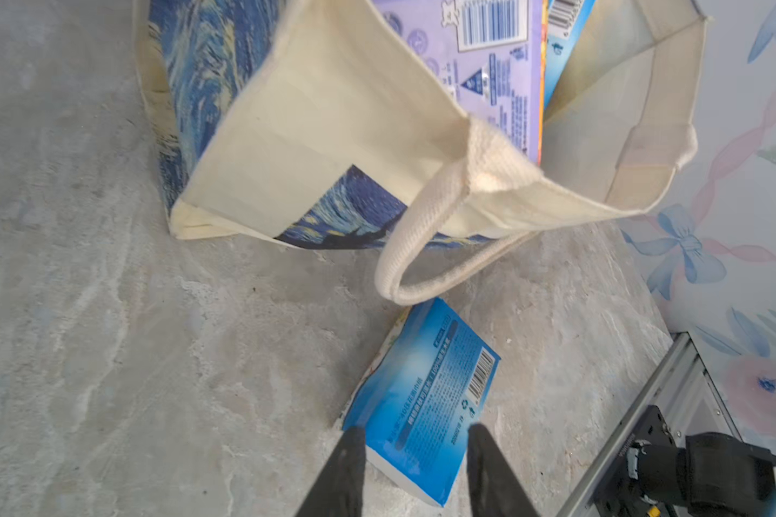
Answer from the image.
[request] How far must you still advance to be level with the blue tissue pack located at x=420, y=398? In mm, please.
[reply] 141
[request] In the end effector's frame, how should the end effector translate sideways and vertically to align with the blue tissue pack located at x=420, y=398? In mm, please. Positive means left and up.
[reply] (-2, -154)
